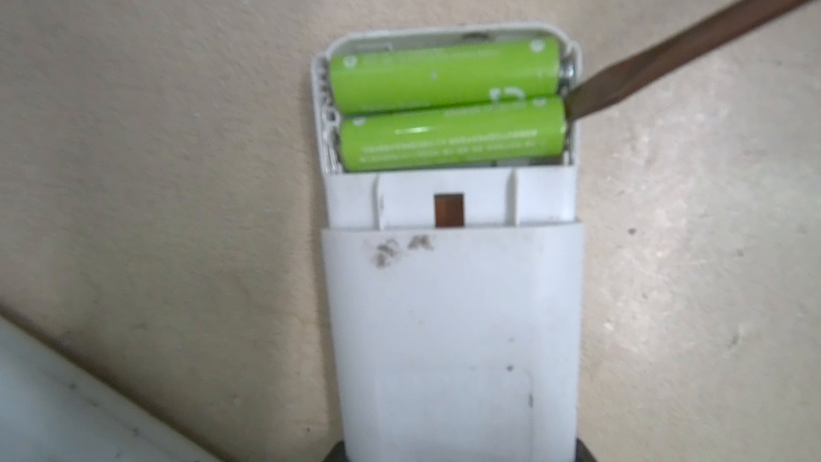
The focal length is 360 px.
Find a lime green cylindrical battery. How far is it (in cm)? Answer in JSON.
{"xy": [488, 72], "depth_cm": 6.5}
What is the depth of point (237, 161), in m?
0.077
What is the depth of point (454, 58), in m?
0.065
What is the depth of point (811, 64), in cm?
7.3
